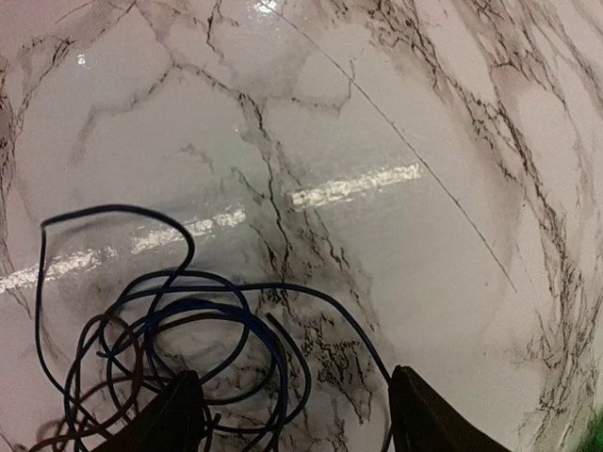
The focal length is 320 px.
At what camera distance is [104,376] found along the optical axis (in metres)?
0.106

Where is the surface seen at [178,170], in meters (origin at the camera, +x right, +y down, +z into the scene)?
(-0.040, -0.018, 0.108)

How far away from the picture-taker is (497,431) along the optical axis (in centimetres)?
12.0

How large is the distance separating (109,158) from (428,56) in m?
0.132

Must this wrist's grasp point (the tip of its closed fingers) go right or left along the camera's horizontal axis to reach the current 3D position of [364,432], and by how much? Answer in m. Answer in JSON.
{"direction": "right", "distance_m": 0.028}

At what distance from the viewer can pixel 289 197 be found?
111mm

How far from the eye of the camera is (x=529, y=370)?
12.1 cm

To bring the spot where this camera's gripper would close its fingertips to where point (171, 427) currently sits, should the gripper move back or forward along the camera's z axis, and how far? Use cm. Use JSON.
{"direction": "back", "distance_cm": 2.2}

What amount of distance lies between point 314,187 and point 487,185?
2.87 inches

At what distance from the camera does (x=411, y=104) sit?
114mm

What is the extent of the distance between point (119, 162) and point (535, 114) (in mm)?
182

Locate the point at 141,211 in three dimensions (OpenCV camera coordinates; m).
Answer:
(-0.054, -0.004, 0.107)

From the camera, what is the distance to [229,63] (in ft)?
0.355

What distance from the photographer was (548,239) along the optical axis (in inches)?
4.73

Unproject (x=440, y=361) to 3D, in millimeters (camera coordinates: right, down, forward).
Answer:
(60, 56, 116)

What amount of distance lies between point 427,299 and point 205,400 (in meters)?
0.094

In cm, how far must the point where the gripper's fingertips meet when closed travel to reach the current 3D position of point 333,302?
3.3

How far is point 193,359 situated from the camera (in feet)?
0.357

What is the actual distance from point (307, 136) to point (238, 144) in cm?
2.4

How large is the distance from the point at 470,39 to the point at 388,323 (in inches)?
5.07

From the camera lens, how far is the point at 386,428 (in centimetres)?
11.5

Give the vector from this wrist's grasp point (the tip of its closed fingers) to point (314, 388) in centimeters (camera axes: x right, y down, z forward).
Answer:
(0.7, 1.0, 1.9)
